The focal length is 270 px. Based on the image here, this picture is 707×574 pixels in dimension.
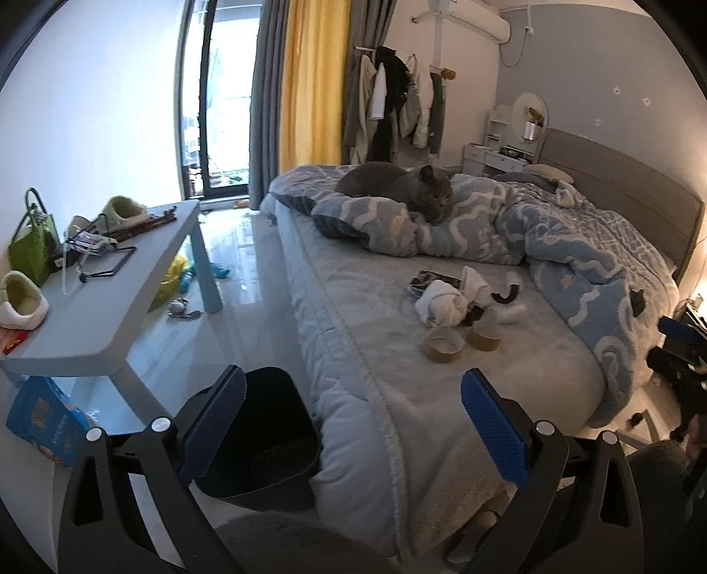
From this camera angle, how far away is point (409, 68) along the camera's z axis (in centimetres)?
151.0

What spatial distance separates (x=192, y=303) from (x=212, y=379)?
1.461 feet

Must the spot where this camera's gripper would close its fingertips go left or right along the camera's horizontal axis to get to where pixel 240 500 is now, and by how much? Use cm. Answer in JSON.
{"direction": "left", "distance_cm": 16.2}

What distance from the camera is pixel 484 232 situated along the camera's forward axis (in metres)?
0.558

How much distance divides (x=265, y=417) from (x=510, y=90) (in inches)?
123.24

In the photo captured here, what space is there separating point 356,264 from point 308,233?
0.215 m

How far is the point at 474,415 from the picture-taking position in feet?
0.302

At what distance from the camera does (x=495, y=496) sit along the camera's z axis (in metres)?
0.201

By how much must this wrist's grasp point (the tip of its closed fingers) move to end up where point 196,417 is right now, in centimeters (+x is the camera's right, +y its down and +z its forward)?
(-4.7, 0.4, -6.3)

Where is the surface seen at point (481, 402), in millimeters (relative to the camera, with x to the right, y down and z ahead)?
(49, 41, 88)

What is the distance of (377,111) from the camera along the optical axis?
158.1 centimetres

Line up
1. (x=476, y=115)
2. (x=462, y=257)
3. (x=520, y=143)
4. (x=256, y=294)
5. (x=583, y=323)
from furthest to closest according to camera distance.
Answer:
1. (x=476, y=115)
2. (x=520, y=143)
3. (x=256, y=294)
4. (x=462, y=257)
5. (x=583, y=323)

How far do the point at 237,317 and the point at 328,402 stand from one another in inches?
30.63

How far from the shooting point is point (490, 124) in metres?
2.105

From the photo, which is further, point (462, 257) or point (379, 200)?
point (462, 257)

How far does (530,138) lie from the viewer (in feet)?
5.392

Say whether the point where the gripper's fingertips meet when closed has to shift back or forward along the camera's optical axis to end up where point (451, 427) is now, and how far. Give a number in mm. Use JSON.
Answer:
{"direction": "forward", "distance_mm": 111}

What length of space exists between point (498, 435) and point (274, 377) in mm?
456

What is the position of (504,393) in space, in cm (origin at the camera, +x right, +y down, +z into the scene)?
(18.1, 11.9, 26.7)

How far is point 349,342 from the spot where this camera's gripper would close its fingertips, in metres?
0.221

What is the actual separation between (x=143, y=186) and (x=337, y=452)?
5.859 ft

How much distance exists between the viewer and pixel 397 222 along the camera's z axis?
1.643ft

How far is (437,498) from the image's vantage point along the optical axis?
202 mm

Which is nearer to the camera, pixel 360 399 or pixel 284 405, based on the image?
pixel 360 399

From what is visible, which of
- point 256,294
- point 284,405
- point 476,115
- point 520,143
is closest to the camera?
point 284,405

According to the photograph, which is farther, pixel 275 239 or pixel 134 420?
pixel 275 239

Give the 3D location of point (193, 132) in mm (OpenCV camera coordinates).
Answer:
(-1355, -1377, 1741)
